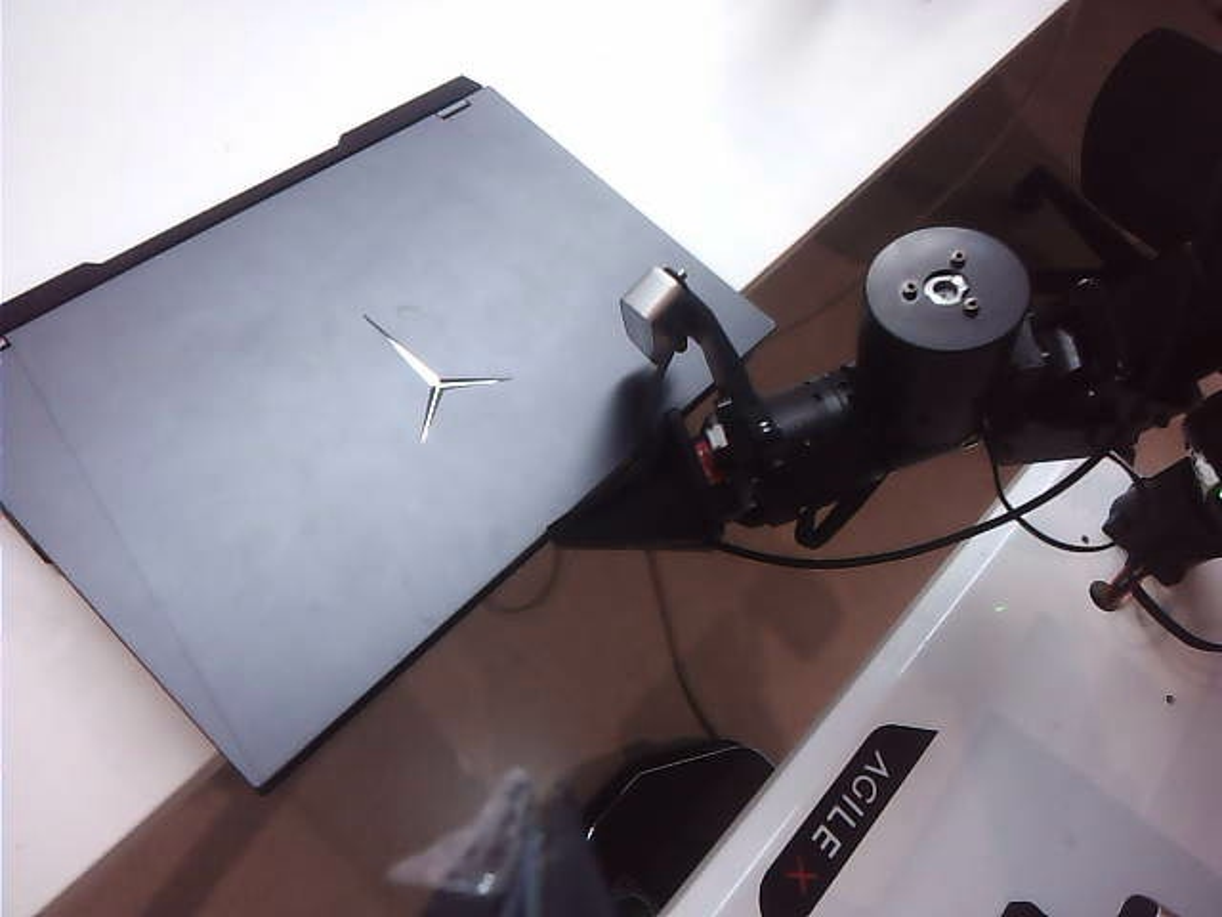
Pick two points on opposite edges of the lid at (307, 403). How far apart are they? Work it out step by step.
Real size ≈ 37.1 cm
Opposite edges: (88, 601), (576, 162)
Apparent size = √((576 - 88)² + (601 - 162)²) = 656 px
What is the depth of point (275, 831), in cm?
102.0
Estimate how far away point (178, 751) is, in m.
0.370
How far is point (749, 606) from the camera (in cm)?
130.7
